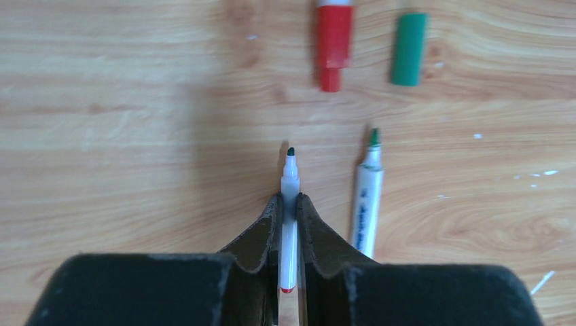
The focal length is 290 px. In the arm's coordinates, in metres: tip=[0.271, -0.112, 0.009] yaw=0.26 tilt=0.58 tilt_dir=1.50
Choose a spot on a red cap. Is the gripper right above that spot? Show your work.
Red cap: at (329, 73)
Spot straight below the gripper: (288, 196)
Offset right in the picture ≈ 0.014 m
Offset up in the picture ≈ 0.061 m
Picture right, in the arm's axes = (cos(yaw), sin(yaw)) = (cos(0.26), sin(0.26)) = (0.966, 0.257)
Picture up, in the arm's axes = (-sin(yaw), cos(yaw)) = (-0.257, 0.966)
Move = offset right × picture right + offset up × picture up = 0.014 × (0.966, 0.257) + 0.061 × (-0.257, 0.966) = (-0.002, 0.063) m
Target = tip + move = (0.271, -0.112) + (-0.002, 0.063) = (0.269, -0.049) m
Distance to move = √((-0.002)² + 0.063²) = 0.063 m
Lined up (within 0.02 m)? 0.063 ≥ 0.02, so no
